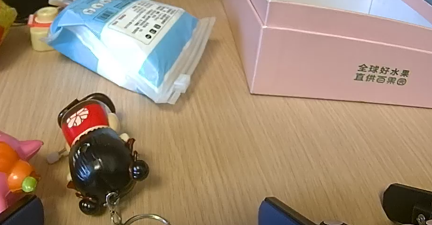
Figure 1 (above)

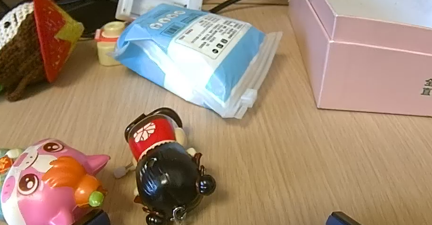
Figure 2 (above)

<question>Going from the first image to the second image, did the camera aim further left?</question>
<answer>yes</answer>
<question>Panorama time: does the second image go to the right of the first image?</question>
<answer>no</answer>
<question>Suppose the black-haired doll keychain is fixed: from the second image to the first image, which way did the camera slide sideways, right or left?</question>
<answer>right</answer>
